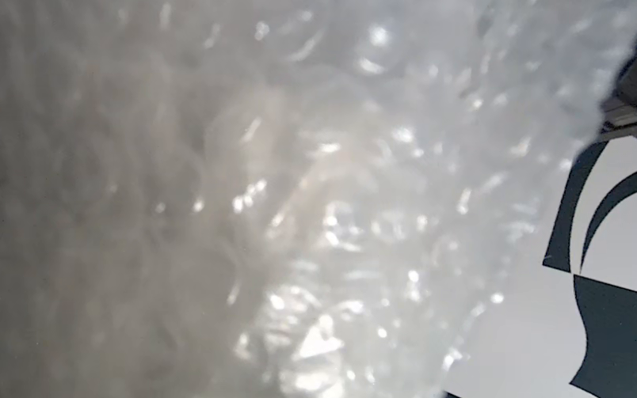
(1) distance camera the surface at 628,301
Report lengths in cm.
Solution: 62.1
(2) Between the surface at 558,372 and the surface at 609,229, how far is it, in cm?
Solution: 14.6
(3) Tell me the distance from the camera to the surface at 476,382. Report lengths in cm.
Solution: 66.7
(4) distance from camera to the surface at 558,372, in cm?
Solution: 64.4
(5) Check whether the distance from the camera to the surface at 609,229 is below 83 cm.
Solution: yes
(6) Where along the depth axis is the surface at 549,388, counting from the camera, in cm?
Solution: 64.8
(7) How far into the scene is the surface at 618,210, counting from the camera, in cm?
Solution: 61.5
